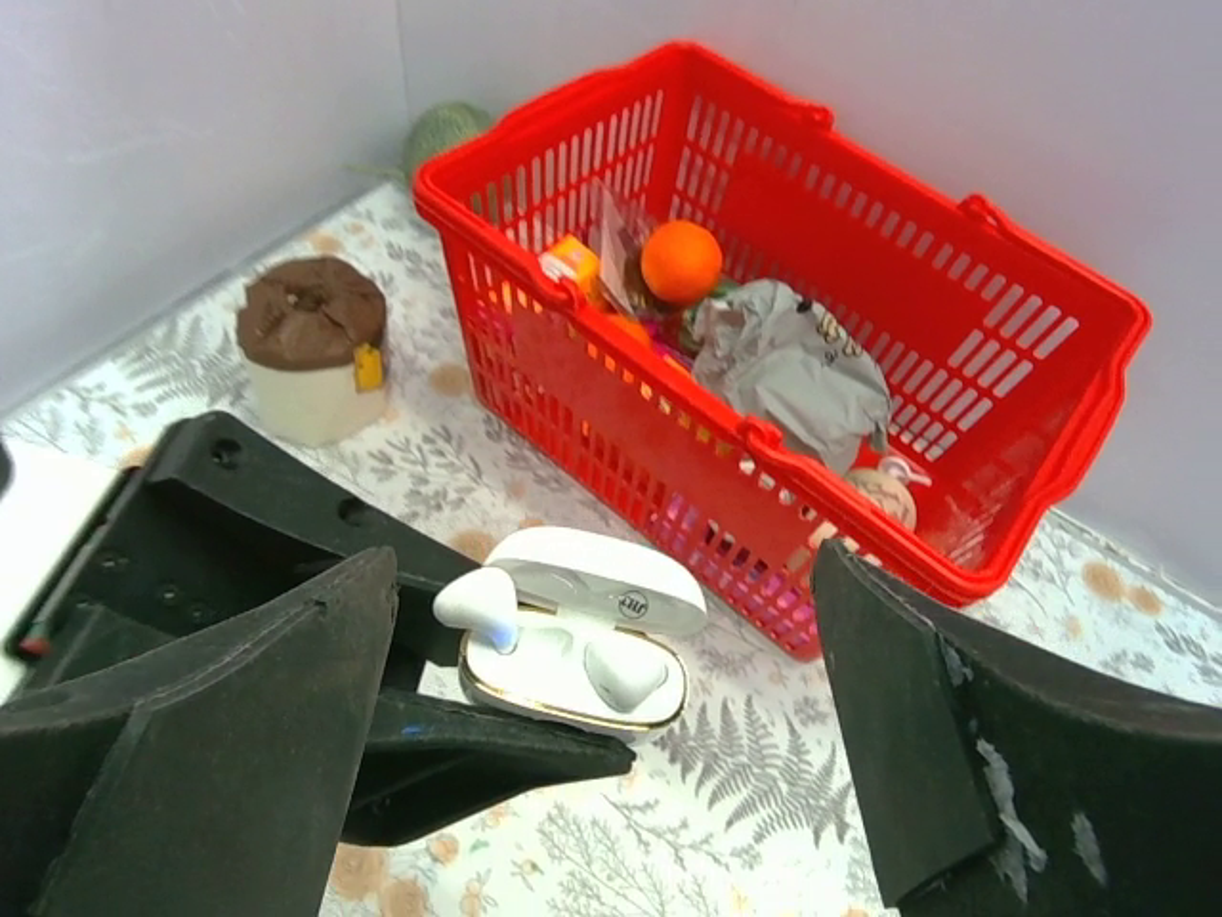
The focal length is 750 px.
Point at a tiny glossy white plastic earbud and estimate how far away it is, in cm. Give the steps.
Pixel: (625, 667)
Edges: (598, 640), (649, 695)
Size in the image = √((649 − 598)² + (695 − 640)²) = 75 px
Actual size ≈ 1.6 cm
Distance = focal length × actual size / size in the image = 750 × 1.6 / 75 = 16.0 cm
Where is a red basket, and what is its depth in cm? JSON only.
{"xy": [1003, 344], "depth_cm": 60.6}
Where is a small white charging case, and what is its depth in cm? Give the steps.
Pixel: (587, 587)
Edges: (561, 720), (608, 537)
Size in the image = √((608 − 561)² + (720 − 537)²) = 189 px
Actual size ≈ 4.2 cm
Distance = focal length × actual size / size in the image = 750 × 4.2 / 189 = 16.7 cm
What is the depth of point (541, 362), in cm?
55.4
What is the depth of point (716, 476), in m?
0.492
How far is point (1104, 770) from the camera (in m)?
0.062
